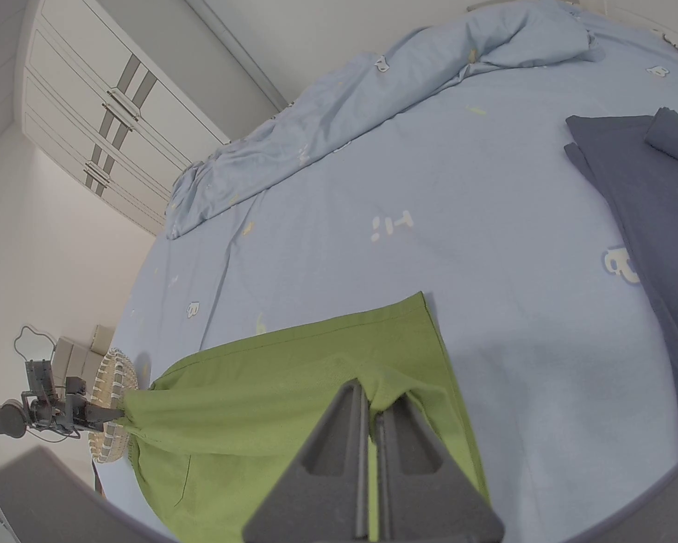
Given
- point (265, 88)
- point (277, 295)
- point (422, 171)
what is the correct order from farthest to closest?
point (265, 88) → point (277, 295) → point (422, 171)

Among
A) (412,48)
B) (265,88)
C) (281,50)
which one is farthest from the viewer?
(265,88)

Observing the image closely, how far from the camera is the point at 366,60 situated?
47.2cm

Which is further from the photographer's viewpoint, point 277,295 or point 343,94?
point 343,94

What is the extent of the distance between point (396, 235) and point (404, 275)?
1.96 inches

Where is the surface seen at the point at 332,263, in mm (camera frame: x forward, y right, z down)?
(275, -7, -9)

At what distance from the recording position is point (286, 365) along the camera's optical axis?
239mm

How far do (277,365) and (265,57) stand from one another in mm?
1563

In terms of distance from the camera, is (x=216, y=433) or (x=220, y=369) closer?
(x=216, y=433)

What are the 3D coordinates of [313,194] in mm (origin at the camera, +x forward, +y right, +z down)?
(378, -43, -125)

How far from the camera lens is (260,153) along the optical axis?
525 millimetres

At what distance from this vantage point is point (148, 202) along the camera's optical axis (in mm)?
1541

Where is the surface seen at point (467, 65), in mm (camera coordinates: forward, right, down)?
(312, 229, -382)

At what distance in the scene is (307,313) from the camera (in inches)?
10.28

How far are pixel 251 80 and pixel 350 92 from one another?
1.19 meters

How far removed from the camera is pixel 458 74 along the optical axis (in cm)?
32.7

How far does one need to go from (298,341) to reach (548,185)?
0.968 ft

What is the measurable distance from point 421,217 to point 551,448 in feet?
0.74

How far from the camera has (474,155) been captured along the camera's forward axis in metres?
0.23

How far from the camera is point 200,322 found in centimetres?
39.0

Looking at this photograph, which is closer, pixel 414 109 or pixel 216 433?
pixel 216 433

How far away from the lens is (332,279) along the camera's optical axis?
10.36 inches
